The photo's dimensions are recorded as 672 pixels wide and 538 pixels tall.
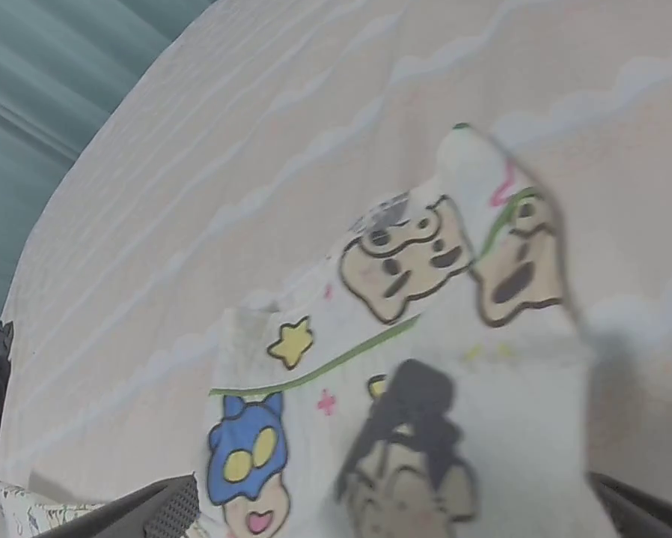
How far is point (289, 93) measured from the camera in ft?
0.88

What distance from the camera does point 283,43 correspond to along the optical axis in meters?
0.33

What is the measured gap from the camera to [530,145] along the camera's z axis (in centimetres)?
12.5

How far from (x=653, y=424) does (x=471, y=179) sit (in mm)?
87

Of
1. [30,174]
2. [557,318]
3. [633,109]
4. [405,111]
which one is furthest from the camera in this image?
[30,174]

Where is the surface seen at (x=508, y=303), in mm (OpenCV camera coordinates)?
(45, 9, 94)

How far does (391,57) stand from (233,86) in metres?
0.22

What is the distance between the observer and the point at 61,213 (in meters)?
0.85

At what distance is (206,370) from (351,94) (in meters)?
0.17

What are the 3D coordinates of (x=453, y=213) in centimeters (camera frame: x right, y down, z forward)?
(3.7, -1.8, 11.9)

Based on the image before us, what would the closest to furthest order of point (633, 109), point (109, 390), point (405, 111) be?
1. point (633, 109)
2. point (405, 111)
3. point (109, 390)

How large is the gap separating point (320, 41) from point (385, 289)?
9.50 inches

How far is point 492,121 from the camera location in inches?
5.53

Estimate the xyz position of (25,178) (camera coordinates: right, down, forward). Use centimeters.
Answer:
(-131.8, -39.2, 139.1)

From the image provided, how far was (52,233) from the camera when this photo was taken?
82.2 centimetres

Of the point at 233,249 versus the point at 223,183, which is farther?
the point at 223,183

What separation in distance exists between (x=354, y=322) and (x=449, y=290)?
37mm

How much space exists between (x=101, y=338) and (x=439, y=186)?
32.1cm

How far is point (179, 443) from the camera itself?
0.18 metres

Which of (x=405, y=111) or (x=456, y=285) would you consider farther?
(x=405, y=111)

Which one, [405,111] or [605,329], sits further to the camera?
[405,111]

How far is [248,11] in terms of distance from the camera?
517 millimetres

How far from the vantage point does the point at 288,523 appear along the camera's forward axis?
11.0 cm
